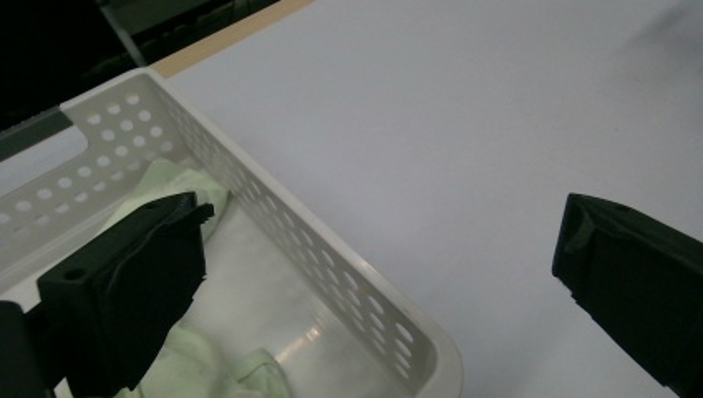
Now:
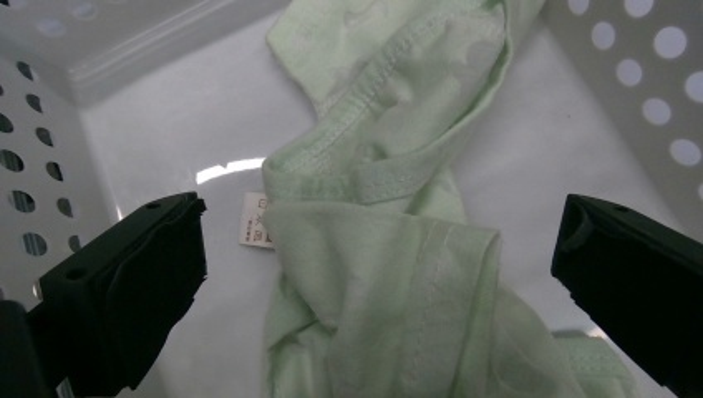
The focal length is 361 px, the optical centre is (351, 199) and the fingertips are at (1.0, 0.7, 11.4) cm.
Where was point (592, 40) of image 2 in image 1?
[264, 209]
